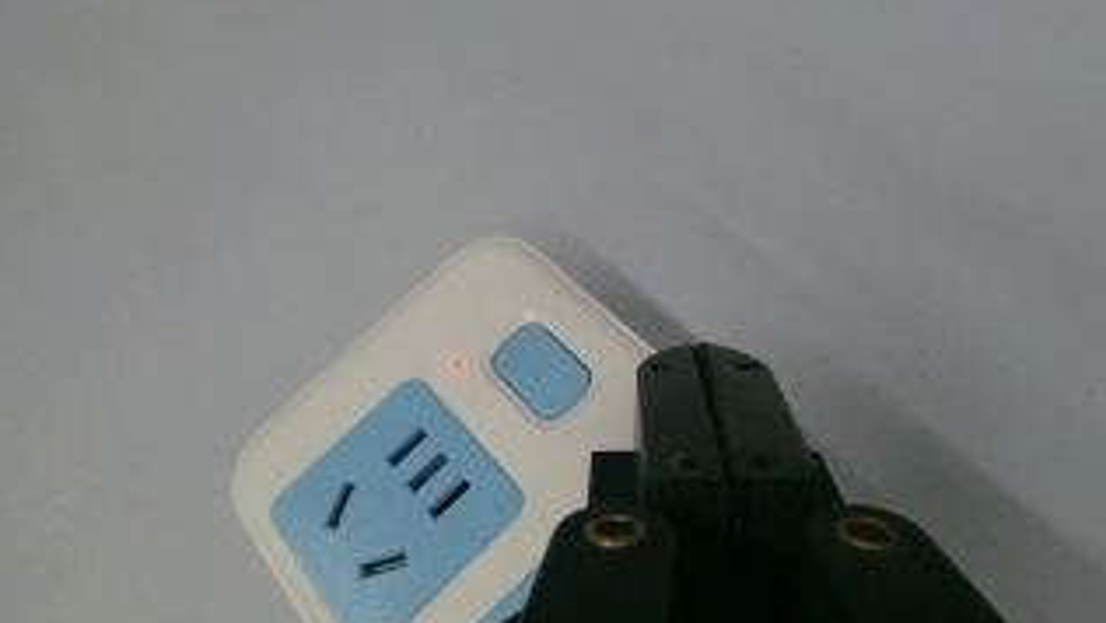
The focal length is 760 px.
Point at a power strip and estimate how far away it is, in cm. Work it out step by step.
Position in the image: (411, 481)
Edges: (294, 603), (612, 318)
Span in the image = sqrt((612 - 294)**2 + (603 - 318)**2) = 427 px
True span ~ 6.8 cm
Distance = focal length * true span / span in the image = 760 * 6.8 / 427 = 12.1 cm
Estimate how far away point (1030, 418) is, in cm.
13.2
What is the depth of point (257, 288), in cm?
18.9
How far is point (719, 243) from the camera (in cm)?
16.1
